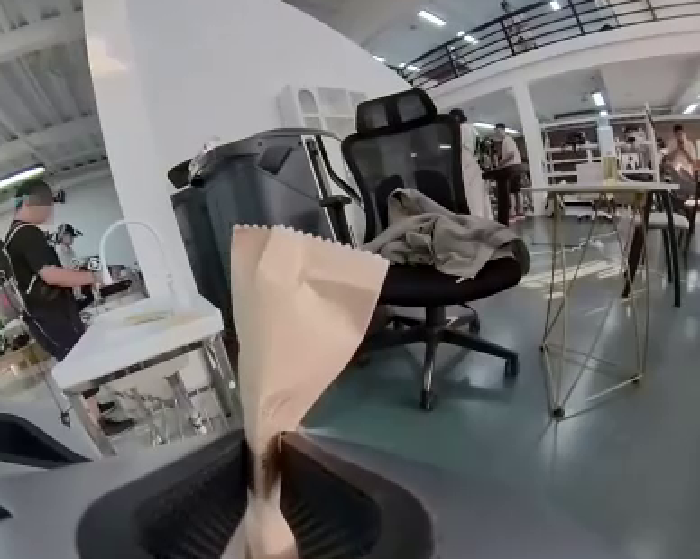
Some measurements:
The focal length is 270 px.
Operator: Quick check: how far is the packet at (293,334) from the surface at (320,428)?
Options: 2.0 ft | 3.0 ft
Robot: 3.0 ft
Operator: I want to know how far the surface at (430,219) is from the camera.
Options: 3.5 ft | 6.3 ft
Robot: 3.5 ft
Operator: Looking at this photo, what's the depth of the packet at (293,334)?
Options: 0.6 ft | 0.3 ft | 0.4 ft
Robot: 0.3 ft
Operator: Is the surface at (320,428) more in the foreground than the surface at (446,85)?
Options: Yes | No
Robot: Yes
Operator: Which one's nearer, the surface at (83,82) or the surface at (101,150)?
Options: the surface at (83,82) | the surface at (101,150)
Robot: the surface at (83,82)
